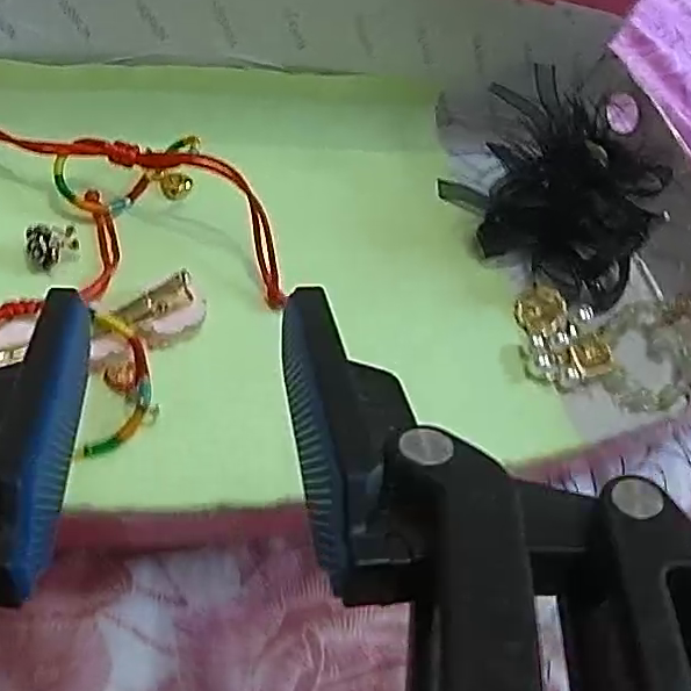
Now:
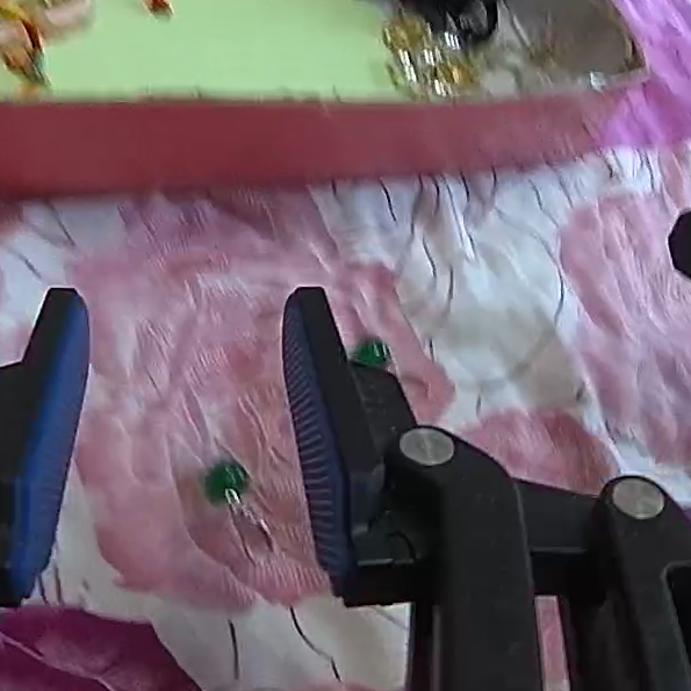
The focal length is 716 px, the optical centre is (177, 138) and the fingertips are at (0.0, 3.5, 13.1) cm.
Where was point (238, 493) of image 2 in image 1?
out of view
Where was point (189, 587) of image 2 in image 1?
out of view
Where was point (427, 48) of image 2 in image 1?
[562, 325]
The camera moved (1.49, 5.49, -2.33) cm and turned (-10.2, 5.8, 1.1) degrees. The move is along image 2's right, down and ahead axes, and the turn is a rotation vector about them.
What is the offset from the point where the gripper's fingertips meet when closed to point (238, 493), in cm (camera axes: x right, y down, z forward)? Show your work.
In image 1: out of view, so can't triangulate
Estimated depth ≈ 14.8 cm
Right of the camera ≈ 1.4 cm
Down from the camera ≈ 8.1 cm
Offset = (right, down, depth) - fingertips = (1.4, 8.1, 14.8) - (0.0, 3.5, 13.1) = (1.4, 4.6, 1.7) cm
Is that point where the fingertips would close? no
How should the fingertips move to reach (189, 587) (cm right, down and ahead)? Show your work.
In image 1: out of view, so can't triangulate
Estimated depth ≈ 13.2 cm
Right of the camera ≈ 0.3 cm
Down from the camera ≈ 9.7 cm
Offset = (right, down, depth) - fingertips = (0.3, 9.7, 13.2) - (0.0, 3.5, 13.1) = (0.3, 6.2, 0.1) cm
Is that point where the fingertips would close? no
